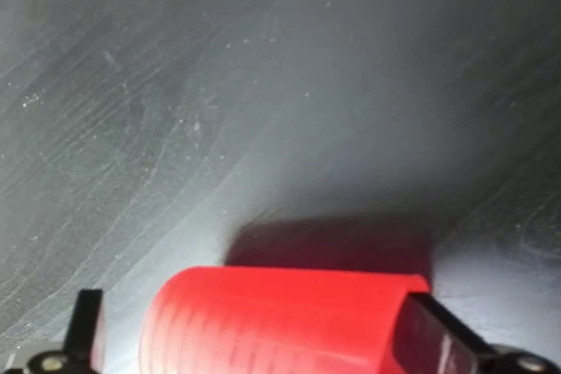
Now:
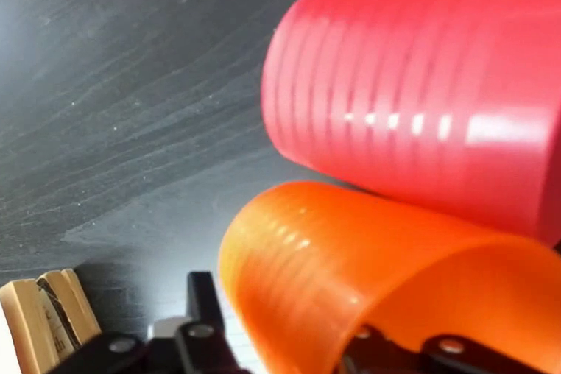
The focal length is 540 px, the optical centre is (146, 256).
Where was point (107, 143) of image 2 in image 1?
[16, 360]
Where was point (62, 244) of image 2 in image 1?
out of view
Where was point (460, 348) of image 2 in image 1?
on the gripper
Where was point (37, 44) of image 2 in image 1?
out of view
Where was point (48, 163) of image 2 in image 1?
out of view
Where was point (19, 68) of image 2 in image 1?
out of view
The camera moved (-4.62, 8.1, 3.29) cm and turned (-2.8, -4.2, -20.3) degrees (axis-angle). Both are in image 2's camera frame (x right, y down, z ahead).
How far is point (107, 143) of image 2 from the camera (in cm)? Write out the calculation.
Same point in image 1: (16, 360)
Lens distortion: small
With the camera's turn undone = (16, 360) rotated by (2.8, 4.2, 20.3) degrees = (34, 289)
Disparity in y = 289 - 143 = 146 px
Pixels from centre = 289 - 256 = 33 px
Depth = (focal length * move down - pixels from centre * move ahead) / disparity = (540 * 8.1 - 33 * 3.29) / 146 = (4374 - 108.57) / 146 = 4265.43 / 146 = 29.2 cm
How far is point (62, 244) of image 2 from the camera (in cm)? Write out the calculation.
Same point in image 1: out of view, so can't triangulate
Estimated depth: about 32.3 cm
